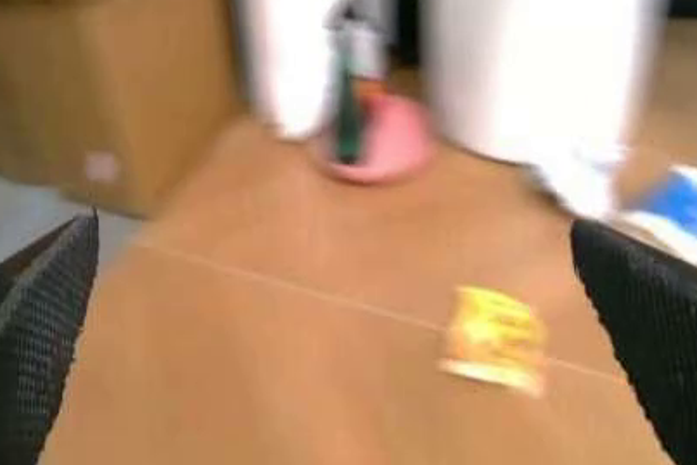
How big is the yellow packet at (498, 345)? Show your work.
Physical size ≈ 10.9 cm
Edges: (490, 381), (511, 298)
Size in the image = √((511 - 490)² + (381 - 298)²) = 86 px
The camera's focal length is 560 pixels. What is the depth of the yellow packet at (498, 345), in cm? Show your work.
Depth = focal length × physical size / size in the image = 560 × 10.9 / 86 = 71.0 cm
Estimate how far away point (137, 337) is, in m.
0.814
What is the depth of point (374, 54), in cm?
111.9
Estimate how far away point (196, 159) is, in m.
1.099
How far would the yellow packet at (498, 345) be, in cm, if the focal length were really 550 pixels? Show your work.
Depth = focal length × physical size / size in the image = 550 × 10.9 / 86 = 69.7 cm
